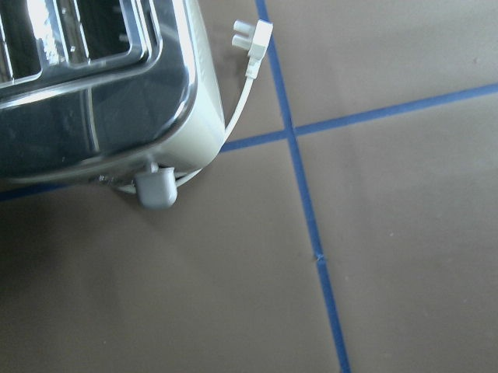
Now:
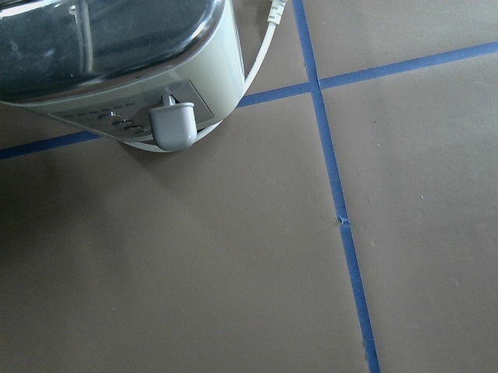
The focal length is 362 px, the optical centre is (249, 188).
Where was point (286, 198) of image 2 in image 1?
[266, 237]
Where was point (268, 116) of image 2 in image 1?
[248, 161]
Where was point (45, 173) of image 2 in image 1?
[41, 215]
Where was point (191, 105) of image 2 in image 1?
[172, 169]
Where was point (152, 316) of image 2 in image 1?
[141, 349]
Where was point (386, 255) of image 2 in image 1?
[359, 289]
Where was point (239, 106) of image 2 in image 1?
[220, 152]
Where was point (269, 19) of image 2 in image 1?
[247, 74]
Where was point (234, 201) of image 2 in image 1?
[217, 240]
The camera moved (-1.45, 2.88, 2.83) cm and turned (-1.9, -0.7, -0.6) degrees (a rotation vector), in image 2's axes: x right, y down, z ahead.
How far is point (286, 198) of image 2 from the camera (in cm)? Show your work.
Same point in image 1: (266, 237)
Lens distortion: small
Corrected for the turn = (266, 237) rotated by (1.9, 0.7, 0.6) degrees = (270, 225)
Parallax in y = 225 - 198 = 27 px
Pixels from centre = 225 - 188 = 37 px
Depth = (focal length · move down - pixels from centre · move ahead) / parallax = (362 · 2.88 - 37 · 2.83) / 27 = (1042.56 - 104.71) / 27 = 937.85 / 27 = 34.7 cm
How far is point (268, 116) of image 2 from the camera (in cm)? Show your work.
Same point in image 1: (248, 161)
Lens distortion: small
Corrected for the turn = (248, 161) rotated by (1.9, 0.7, 0.6) degrees = (253, 149)
Parallax in y = 149 - 116 = 33 px
Pixels from centre = 149 - 188 = -39 px
Depth = (focal length · move down - pixels from centre · move ahead) / parallax = (362 · 2.88 - (-39) · 2.83) / 33 = (1042.56 - (-110.37)) / 33 = 1152.93 / 33 = 34.9 cm
